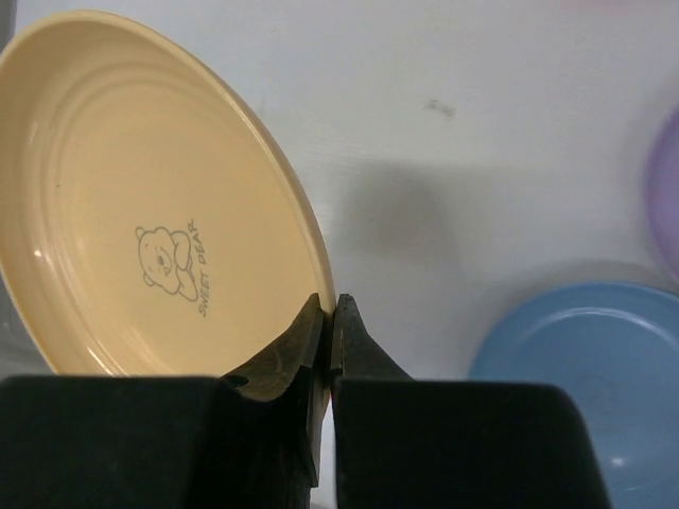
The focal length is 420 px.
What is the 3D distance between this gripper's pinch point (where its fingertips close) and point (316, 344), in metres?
0.051

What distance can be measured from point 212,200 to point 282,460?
0.124 metres

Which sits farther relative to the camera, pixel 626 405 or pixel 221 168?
pixel 626 405

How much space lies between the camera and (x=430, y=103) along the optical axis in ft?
1.212

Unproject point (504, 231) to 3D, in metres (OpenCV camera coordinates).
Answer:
(0.131, -0.017, 0.351)

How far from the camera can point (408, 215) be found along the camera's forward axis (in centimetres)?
37.5

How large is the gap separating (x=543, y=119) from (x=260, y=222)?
28.6 centimetres

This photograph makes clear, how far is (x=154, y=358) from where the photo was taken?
0.676ft

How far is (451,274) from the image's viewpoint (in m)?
0.364

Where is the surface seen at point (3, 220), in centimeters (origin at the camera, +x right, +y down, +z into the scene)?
(-16.8, -1.5, 20.0)

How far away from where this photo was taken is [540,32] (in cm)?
34.2

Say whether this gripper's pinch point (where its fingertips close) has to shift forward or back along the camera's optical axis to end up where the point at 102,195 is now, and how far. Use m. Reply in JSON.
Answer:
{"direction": "forward", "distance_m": 0.042}

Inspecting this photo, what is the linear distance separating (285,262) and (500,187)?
25.5cm

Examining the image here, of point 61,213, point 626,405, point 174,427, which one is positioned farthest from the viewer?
point 626,405

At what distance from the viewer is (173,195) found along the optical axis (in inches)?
6.82

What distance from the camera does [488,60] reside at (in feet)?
1.163

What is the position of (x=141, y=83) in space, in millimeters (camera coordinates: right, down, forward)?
(-79, -64, 157)

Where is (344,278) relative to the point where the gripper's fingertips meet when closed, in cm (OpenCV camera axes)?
(0.1, 0.6, 24.4)

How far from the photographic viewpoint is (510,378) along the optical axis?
34.4 cm

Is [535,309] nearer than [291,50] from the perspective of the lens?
Yes

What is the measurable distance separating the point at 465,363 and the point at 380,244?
128mm

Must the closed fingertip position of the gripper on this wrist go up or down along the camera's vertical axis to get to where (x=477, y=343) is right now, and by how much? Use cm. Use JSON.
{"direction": "down", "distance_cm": 6.0}

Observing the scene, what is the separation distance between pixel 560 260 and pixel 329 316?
0.278 meters

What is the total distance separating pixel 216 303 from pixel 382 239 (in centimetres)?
22.4

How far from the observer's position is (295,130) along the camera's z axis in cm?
40.9

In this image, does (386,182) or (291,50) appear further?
(291,50)

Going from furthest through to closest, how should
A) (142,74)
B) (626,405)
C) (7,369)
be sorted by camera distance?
1. (7,369)
2. (626,405)
3. (142,74)
